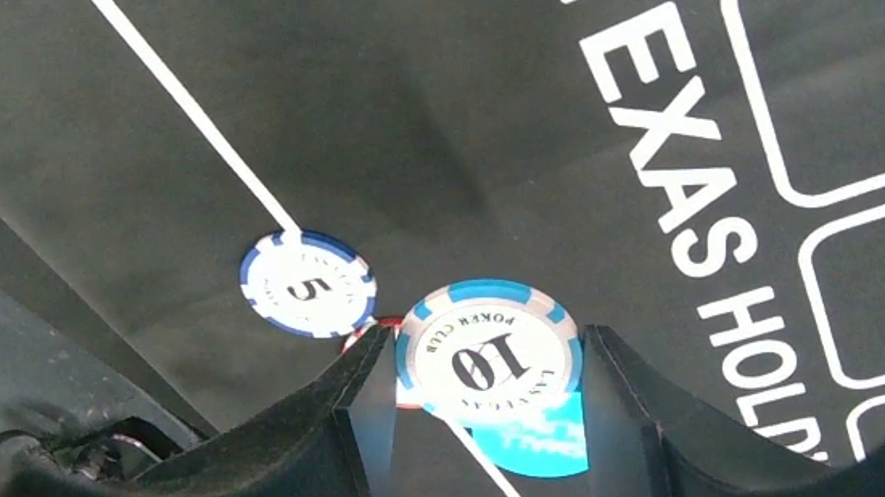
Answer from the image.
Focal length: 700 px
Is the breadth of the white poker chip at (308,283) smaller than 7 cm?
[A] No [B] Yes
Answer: B
